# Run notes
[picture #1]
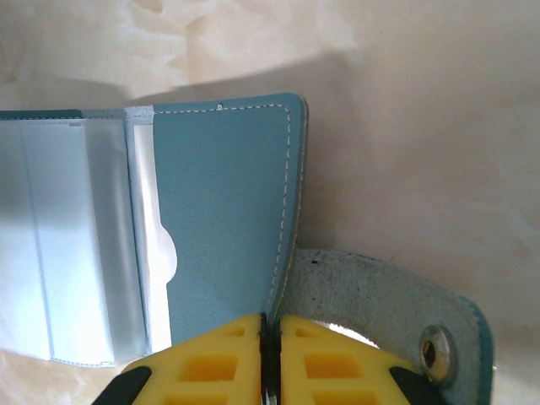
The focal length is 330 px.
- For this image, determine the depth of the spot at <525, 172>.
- 78 mm
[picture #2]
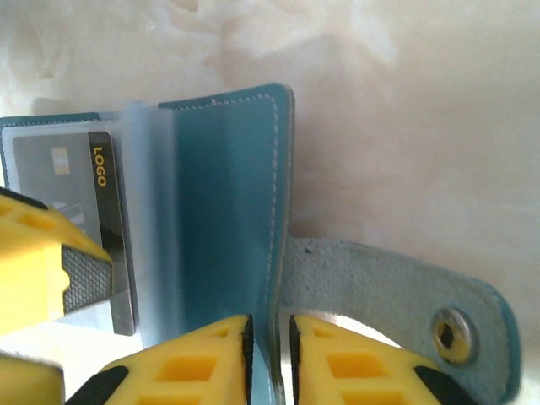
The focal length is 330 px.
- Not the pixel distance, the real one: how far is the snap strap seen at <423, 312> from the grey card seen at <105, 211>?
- 118 mm
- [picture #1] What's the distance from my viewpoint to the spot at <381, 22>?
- 84 mm
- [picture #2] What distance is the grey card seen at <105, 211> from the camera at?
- 131 mm
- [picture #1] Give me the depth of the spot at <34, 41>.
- 138 mm
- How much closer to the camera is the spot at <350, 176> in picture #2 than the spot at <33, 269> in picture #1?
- 26 mm
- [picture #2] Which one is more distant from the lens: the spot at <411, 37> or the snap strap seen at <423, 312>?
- the spot at <411, 37>
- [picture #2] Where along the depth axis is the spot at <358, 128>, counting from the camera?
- 97 mm
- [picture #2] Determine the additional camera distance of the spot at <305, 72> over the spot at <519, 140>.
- 21 mm
